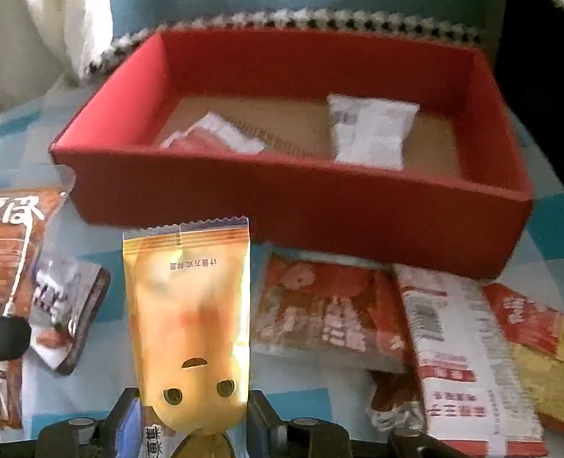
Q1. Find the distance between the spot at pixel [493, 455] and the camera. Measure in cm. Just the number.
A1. 16

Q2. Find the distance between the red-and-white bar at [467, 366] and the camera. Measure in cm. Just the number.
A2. 19

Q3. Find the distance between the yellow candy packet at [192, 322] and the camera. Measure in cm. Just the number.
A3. 13

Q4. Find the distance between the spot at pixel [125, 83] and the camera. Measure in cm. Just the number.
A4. 33

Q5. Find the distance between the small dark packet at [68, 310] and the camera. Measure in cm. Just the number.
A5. 24

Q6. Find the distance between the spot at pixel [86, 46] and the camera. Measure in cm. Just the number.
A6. 35

